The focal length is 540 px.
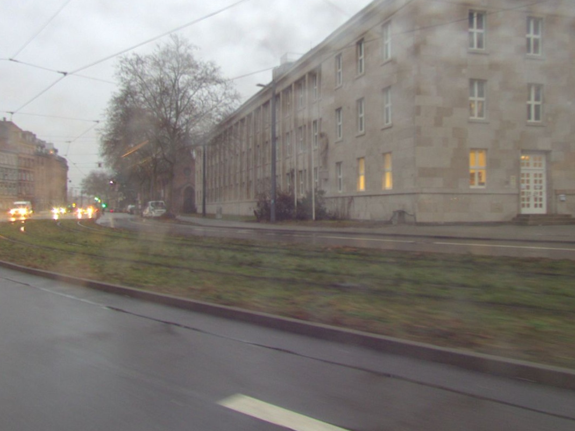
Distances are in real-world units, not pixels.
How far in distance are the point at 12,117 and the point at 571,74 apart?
95.6 ft

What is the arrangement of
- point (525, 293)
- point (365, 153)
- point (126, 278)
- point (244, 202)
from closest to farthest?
1. point (525, 293)
2. point (126, 278)
3. point (365, 153)
4. point (244, 202)

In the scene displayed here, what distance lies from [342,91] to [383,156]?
7.04 m

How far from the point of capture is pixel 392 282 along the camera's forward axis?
9.27m

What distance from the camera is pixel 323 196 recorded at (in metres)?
34.8

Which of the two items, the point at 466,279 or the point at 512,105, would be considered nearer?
the point at 466,279

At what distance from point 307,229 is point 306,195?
1370 centimetres

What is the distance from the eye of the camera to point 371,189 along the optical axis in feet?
103

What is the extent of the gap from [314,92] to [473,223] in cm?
1822

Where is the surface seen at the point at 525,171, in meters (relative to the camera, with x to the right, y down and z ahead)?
(12.70, -2.29, 29.05)

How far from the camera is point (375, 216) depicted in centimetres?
3087

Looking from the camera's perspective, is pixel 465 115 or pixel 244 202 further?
pixel 244 202

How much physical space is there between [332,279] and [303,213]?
2405 centimetres

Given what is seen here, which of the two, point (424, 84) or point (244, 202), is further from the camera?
point (244, 202)

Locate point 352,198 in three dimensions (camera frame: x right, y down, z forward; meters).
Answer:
(4.01, -1.07, 33.53)

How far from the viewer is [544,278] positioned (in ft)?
33.1

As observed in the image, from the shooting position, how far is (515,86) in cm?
2842

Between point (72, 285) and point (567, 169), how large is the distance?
27804 millimetres

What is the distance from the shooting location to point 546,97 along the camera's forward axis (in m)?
29.1

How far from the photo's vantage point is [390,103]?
1159 inches

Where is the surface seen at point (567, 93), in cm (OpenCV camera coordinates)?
(1529, -646, 2960)

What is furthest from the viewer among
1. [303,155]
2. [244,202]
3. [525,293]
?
[244,202]

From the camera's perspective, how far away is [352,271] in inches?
445
